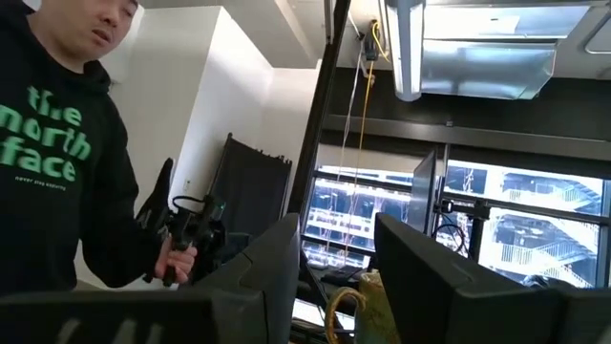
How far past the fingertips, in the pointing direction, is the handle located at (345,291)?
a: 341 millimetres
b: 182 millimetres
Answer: b
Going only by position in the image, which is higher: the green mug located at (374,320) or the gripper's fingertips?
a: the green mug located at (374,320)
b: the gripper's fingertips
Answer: b
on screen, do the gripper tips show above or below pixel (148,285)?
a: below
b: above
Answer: b
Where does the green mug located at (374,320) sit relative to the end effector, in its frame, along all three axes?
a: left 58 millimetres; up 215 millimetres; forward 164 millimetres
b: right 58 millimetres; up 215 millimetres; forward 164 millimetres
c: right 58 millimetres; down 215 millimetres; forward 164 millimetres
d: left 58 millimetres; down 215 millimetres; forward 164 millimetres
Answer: c
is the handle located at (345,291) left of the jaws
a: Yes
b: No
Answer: b
